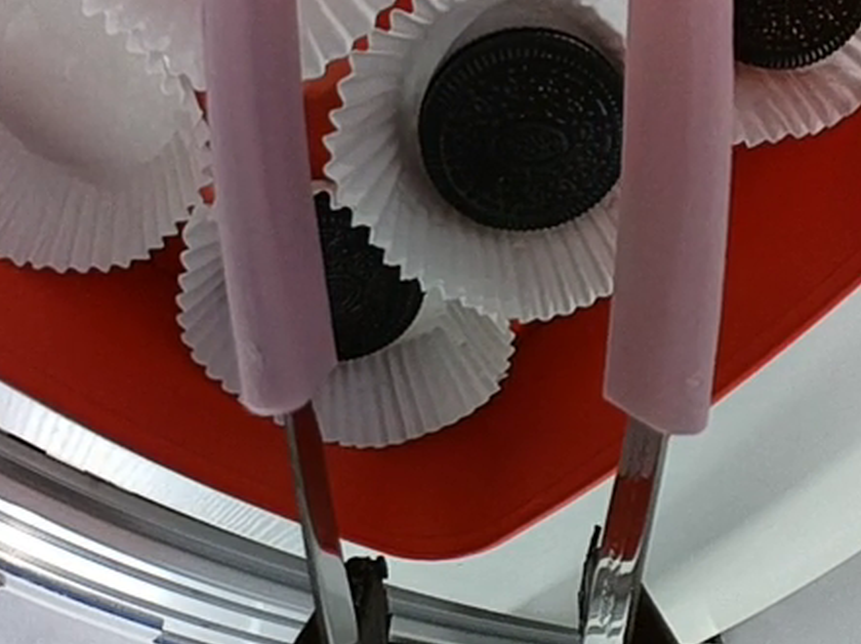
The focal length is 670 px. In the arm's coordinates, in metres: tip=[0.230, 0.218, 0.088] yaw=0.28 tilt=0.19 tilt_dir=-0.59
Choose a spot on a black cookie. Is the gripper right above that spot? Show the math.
Black cookie: pixel (522, 114)
Going straight down, the gripper lands at: (432, 249)
Error right in the image ≈ 0.020 m
Error up in the image ≈ 0.041 m
Image right, in the arm's axes = (cos(yaw), sin(yaw)) = (cos(0.28), sin(0.28)) = (0.961, 0.276)
Image up, in the arm's axes = (-sin(yaw), cos(yaw)) = (-0.276, 0.961)
Move = error right × image right + error up × image up = 0.020 × (0.961, 0.276) + 0.041 × (-0.276, 0.961) = (0.008, 0.045) m
Target = tip + move = (0.230, 0.218) + (0.008, 0.045) = (0.238, 0.263) m
Length of the move = √(0.008² + 0.045²) = 0.046 m
Lined up (within 0.02 m)? 0.046 ≥ 0.02, so no
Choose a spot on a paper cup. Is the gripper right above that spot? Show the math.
Paper cup: pixel (49, 143)
Going straight down, the gripper lands at: (432, 249)
Error right in the image ≈ -0.089 m
Error up in the image ≈ 0.040 m
Image right, in the arm's axes = (cos(yaw), sin(yaw)) = (cos(0.28), sin(0.28)) = (0.961, 0.276)
Image up, in the arm's axes = (-sin(yaw), cos(yaw)) = (-0.276, 0.961)
Move = error right × image right + error up × image up = -0.089 × (0.961, 0.276) + 0.040 × (-0.276, 0.961) = (-0.097, 0.014) m
Target = tip + move = (0.230, 0.218) + (-0.097, 0.014) = (0.133, 0.232) m
Length of the move = √((-0.097)² + 0.014²) = 0.098 m
Lined up (within 0.02 m)? 0.098 ≥ 0.02, so no
